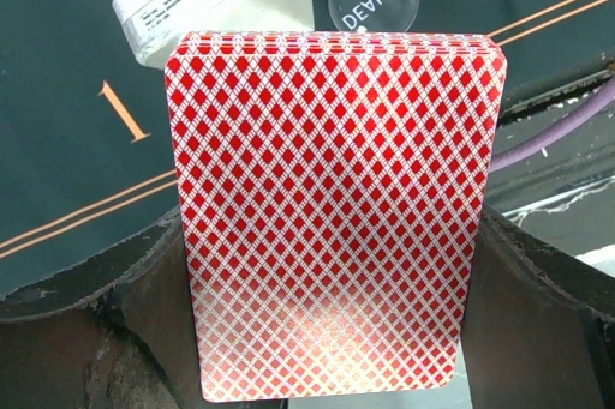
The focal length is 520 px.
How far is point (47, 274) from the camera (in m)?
0.398
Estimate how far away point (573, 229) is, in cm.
35.3
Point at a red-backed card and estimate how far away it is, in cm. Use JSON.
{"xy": [333, 124], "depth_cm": 9.8}
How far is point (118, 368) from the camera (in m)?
0.072
